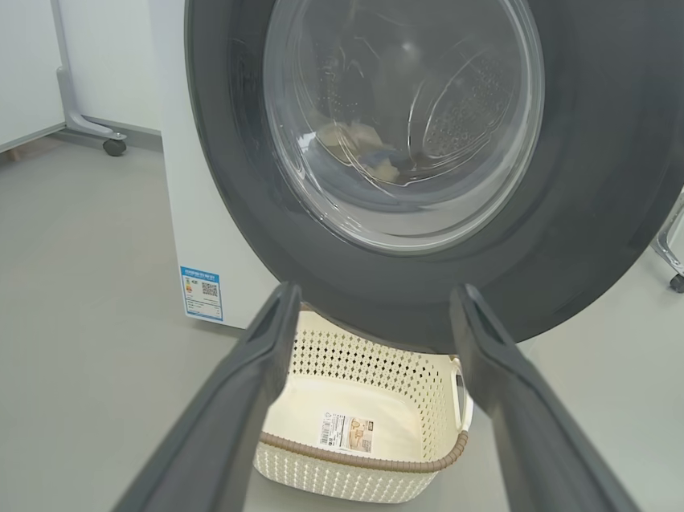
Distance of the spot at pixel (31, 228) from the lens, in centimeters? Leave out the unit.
91.1
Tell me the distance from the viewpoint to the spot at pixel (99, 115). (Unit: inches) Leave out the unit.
47.2
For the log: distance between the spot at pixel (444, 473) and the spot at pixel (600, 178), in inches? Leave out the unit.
18.8
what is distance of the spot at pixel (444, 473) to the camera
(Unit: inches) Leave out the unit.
21.9
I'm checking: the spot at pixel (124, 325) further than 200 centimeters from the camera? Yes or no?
no
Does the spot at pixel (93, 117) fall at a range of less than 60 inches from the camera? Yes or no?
yes
